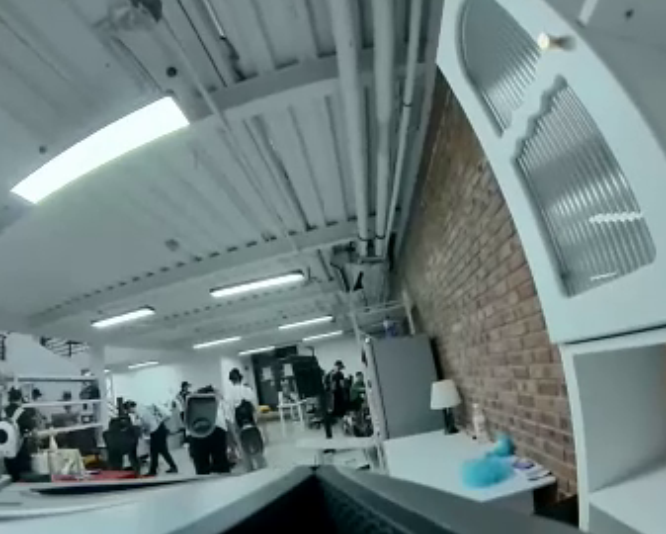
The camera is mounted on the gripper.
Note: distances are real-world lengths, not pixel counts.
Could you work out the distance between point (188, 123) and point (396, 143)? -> ~1.20 m.
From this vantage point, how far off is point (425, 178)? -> ~1.97 m.
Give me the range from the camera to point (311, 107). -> ~1.89 m.
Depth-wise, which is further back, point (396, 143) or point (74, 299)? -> Point (74, 299).
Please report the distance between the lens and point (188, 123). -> ~1.34 m.
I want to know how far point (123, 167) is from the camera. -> ~1.86 m.
